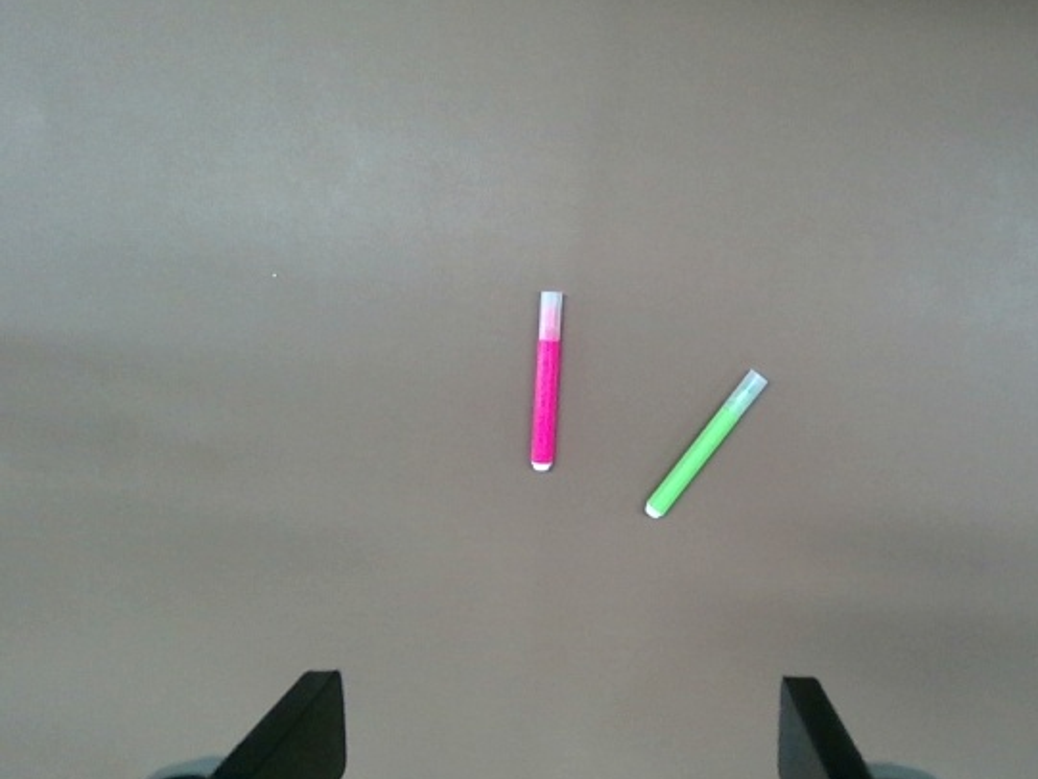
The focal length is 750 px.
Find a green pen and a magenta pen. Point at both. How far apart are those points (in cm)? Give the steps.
Green pen: pixel (705, 444), depth: about 55.1 cm
Magenta pen: pixel (547, 407), depth: about 55.4 cm
Difference in the image plane: about 12.0 cm
Depth difference = 55.4 - 55.1 = 0.3 cm
Straight-line distance = sqrt(difference in the image plane^2 + depth difference^2) = sqrt(12.0^2 + 0.3^2) = 12.0 cm
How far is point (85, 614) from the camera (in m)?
0.604
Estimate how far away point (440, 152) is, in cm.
53.9
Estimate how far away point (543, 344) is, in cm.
54.8
